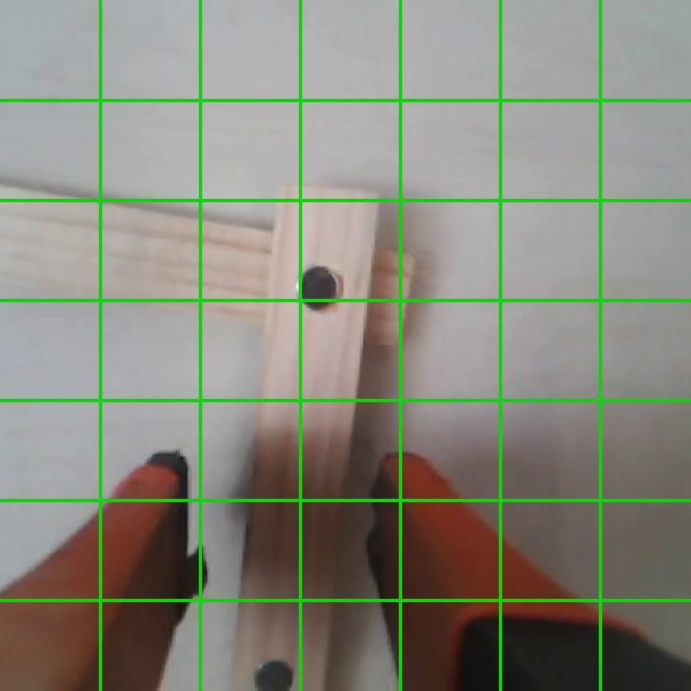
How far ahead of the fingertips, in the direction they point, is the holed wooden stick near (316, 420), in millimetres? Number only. 7
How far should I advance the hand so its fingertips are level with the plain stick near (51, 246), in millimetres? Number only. 16
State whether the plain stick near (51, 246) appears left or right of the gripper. left
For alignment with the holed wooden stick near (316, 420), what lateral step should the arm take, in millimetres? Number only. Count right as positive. 5
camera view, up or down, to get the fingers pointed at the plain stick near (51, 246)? up
